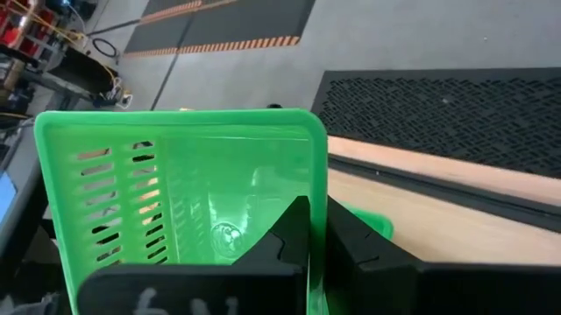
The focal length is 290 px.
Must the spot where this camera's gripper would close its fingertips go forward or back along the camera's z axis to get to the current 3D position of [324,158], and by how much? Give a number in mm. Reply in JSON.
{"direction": "back", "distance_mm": 28}

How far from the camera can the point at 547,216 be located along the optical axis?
0.689 feet

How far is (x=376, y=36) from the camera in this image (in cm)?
142.4

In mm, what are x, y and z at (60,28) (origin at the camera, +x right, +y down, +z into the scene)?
(-2895, -1693, 3636)

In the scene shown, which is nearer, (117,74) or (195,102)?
(195,102)

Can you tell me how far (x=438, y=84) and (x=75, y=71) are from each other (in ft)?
10.791

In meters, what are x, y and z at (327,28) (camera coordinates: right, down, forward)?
(0.262, -0.763, 1.650)

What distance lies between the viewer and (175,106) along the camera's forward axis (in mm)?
2313

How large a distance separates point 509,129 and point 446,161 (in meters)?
0.320

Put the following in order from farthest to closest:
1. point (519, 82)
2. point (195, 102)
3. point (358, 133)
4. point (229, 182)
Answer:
1. point (195, 102)
2. point (358, 133)
3. point (519, 82)
4. point (229, 182)

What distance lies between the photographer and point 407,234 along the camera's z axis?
0.255 m

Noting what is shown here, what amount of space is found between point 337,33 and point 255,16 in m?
0.821

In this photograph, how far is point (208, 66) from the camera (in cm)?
227.0

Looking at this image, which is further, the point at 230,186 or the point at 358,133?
the point at 358,133

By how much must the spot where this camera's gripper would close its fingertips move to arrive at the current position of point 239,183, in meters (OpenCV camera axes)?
(-0.034, -0.005, 0.044)

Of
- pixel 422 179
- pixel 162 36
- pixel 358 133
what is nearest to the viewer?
pixel 422 179

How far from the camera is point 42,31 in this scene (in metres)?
3.487

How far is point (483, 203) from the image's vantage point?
0.772 feet

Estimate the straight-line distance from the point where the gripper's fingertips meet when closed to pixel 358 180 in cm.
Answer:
20.8

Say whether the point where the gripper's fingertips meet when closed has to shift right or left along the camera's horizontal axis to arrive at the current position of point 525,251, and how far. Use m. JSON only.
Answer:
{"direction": "right", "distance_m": 0.165}

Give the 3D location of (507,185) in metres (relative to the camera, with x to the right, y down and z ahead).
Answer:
(0.195, 0.023, 0.243)

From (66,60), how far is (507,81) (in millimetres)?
3404

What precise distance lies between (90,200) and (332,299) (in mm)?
121

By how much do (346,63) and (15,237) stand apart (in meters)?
1.427

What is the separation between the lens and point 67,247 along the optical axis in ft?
0.411

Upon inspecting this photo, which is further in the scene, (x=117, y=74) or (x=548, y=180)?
(x=117, y=74)

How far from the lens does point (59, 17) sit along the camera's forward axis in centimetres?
369.6
